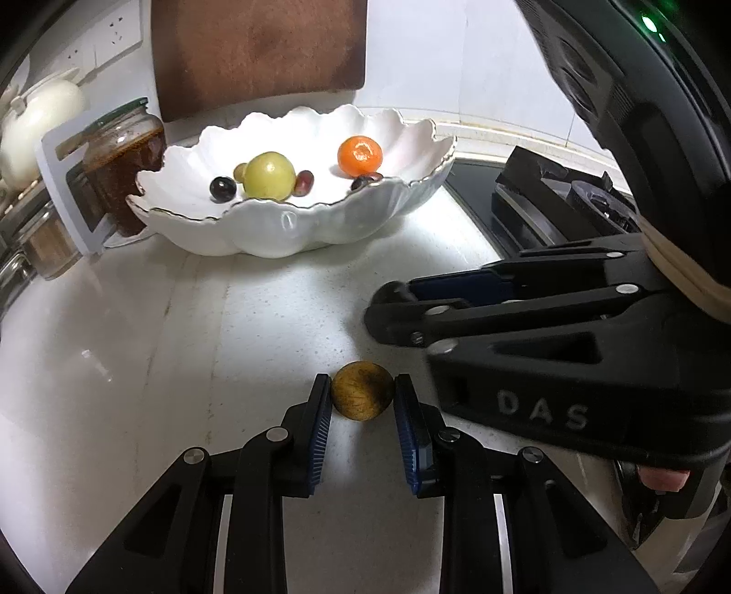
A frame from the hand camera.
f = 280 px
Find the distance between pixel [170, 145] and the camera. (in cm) 28.7cm
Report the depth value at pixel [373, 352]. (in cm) 14.9cm
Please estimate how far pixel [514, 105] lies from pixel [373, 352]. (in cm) 46.1cm
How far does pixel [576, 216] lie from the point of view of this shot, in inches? 6.6in
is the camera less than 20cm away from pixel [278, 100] no
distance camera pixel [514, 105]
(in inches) 12.4in
